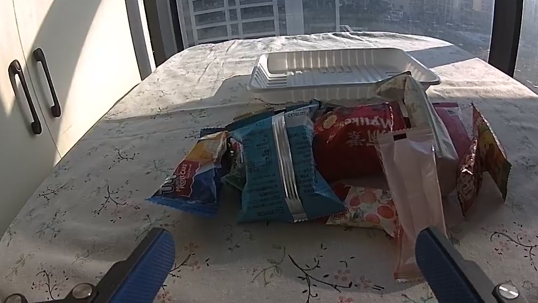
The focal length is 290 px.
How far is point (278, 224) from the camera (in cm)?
21.8
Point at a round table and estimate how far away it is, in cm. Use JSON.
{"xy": [104, 196], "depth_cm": 25.2}
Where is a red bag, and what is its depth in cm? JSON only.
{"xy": [356, 144], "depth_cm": 23.4}
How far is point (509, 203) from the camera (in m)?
0.206
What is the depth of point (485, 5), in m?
0.763
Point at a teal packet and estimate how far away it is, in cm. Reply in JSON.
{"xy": [284, 167], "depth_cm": 20.6}
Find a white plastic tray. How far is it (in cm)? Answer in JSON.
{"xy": [342, 72], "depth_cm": 50.4}
